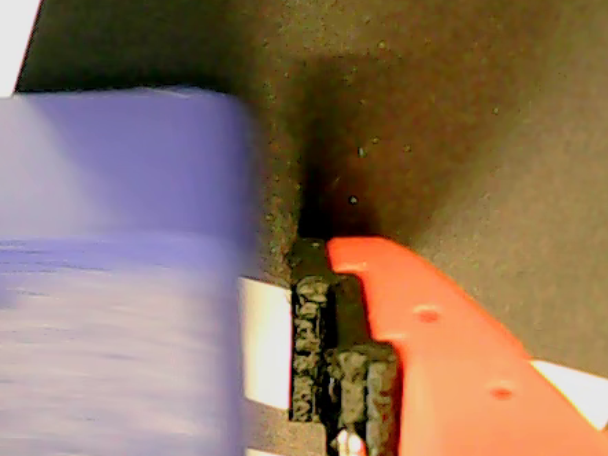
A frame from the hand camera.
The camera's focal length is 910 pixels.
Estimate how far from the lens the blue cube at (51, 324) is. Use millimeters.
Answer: 81 mm
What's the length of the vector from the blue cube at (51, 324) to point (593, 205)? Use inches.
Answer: 2.8 in
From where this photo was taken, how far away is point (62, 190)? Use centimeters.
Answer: 8.6 cm
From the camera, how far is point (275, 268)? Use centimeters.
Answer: 12.1 cm
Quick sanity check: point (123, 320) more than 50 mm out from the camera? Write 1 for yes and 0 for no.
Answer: 1
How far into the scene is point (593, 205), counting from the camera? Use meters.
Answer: 0.118 m
